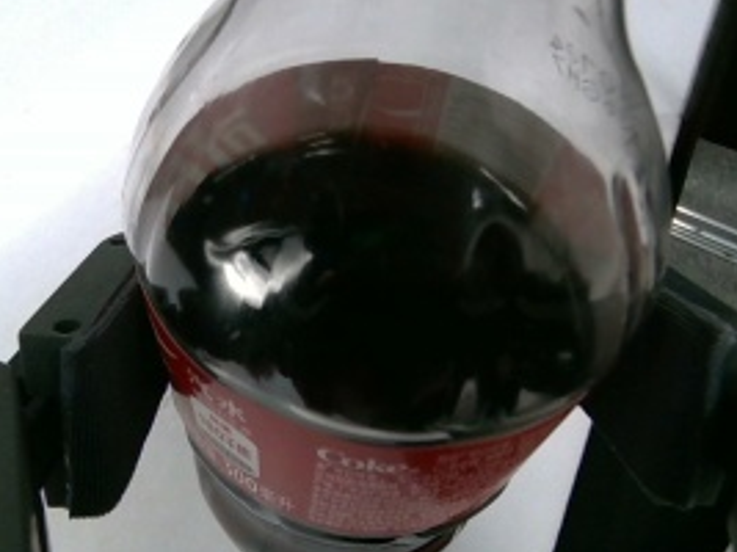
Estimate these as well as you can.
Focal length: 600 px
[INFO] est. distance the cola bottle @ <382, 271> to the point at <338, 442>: 19 mm
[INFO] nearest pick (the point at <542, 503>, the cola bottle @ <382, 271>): the cola bottle @ <382, 271>
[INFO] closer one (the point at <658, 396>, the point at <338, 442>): the point at <338, 442>
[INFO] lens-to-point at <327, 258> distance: 65 mm
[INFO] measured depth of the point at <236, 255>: 66 mm
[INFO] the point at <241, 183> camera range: 68 mm
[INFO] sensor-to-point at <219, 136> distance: 69 mm
